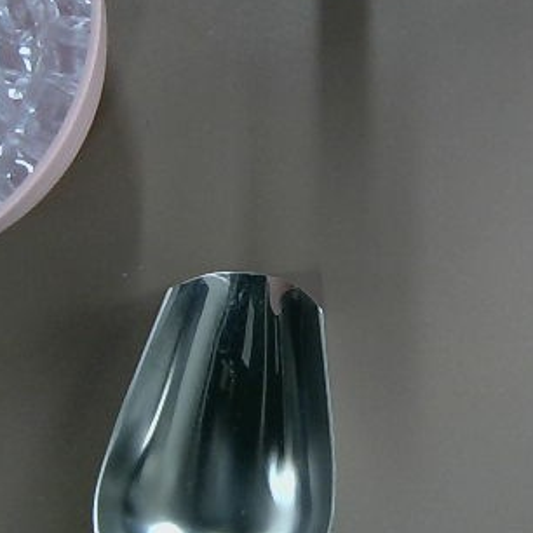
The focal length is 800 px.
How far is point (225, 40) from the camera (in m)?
0.387
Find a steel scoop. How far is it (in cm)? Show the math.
Pixel: (213, 488)
Edge pixels: (103, 461), (331, 461)
Apparent size = 331 - 103 = 228 px
Real size: about 9.5 cm
Distance = focal length * real size / apparent size = 800 * 9.5 / 228 = 33.3 cm
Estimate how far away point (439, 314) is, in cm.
37.8
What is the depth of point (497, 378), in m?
0.376
